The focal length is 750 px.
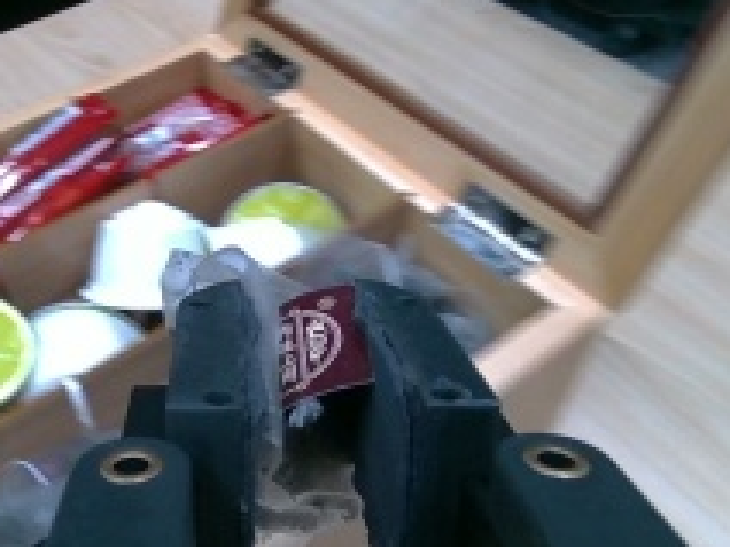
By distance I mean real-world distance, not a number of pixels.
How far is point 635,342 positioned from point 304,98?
0.17 m

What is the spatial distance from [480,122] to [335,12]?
8.7 cm

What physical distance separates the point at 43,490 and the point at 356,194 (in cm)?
16.2

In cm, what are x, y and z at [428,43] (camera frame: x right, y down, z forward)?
(2.4, -9.4, 31.5)

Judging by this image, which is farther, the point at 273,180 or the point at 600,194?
the point at 273,180

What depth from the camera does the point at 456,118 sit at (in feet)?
0.94

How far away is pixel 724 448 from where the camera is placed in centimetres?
30.6

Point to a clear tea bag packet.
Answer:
[318,345]

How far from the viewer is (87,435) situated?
0.22m

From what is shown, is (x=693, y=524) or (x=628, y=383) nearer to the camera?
(x=693, y=524)

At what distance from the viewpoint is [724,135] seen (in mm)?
229

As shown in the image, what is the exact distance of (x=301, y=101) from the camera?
12.54 inches

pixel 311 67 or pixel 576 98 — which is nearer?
pixel 576 98

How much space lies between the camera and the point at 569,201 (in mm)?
257

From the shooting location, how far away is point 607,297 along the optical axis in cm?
25.1

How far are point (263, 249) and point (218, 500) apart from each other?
0.20 m

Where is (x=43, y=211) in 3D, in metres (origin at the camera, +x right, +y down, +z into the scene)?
(-0.124, -0.024, 0.274)

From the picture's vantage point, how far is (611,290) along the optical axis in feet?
0.82
